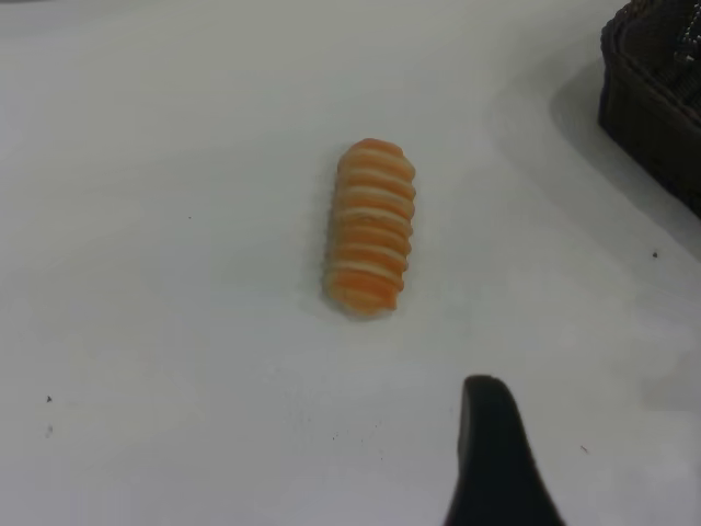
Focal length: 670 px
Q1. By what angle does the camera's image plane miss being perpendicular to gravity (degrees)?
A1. 27°.

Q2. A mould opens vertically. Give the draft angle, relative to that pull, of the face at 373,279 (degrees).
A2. 72°.

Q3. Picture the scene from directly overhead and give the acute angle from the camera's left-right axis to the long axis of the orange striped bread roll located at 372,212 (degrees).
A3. 84°.

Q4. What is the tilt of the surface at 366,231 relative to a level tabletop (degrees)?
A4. 5°.

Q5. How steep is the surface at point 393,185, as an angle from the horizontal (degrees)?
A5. 19°.

